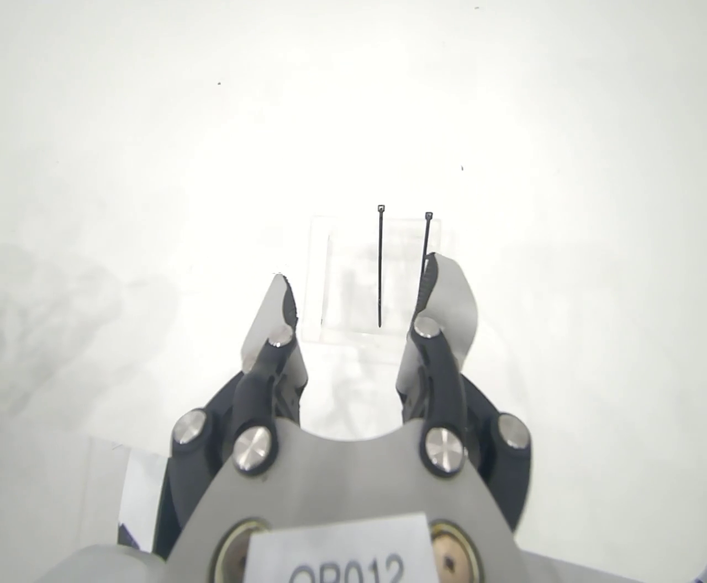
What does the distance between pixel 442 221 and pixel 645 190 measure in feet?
0.48

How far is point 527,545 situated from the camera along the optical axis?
0.612ft

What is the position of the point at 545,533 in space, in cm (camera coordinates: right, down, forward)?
(14.0, 19.3, 18.5)

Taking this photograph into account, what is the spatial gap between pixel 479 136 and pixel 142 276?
341 mm

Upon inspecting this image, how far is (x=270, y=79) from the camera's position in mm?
235

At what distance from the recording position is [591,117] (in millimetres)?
195

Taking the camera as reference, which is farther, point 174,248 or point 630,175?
point 174,248

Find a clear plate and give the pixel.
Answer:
(343, 249)

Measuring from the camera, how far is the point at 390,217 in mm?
215

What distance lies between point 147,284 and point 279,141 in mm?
194

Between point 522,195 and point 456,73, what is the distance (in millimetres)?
118

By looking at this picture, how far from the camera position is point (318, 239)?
0.732 feet

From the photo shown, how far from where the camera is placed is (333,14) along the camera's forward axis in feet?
0.75

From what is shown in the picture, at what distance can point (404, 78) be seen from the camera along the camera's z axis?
0.714 ft

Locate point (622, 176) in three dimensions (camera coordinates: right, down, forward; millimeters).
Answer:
(201, -77, 190)

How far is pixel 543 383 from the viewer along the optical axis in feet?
0.62

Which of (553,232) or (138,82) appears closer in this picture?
(553,232)

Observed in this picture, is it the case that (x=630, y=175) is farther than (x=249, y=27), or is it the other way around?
(x=249, y=27)
